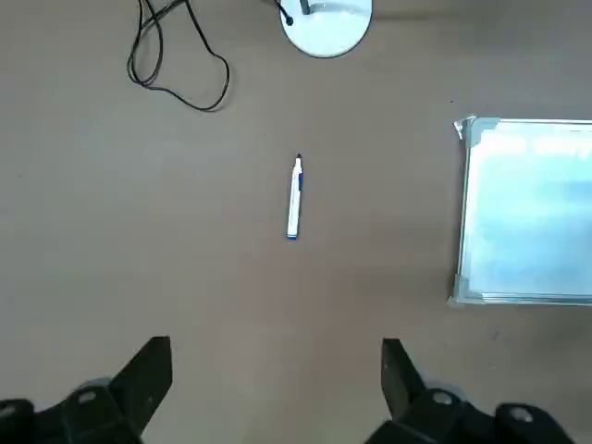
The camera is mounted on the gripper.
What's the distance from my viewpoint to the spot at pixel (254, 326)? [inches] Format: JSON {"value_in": 24.1}
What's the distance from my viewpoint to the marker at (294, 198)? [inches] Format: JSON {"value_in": 22.8}
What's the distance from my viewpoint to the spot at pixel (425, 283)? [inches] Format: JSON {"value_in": 23.4}
